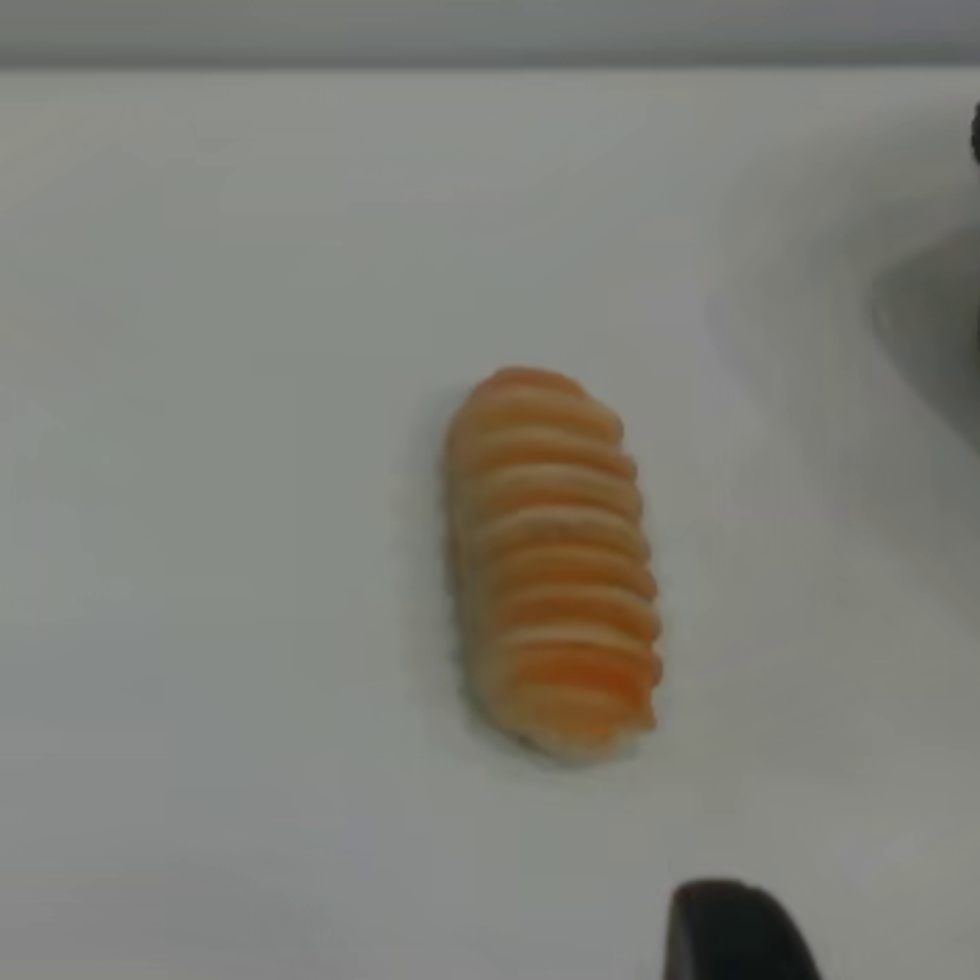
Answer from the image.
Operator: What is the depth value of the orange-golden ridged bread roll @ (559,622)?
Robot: 52 centimeters
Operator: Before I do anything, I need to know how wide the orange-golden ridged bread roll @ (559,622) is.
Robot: 6 centimeters
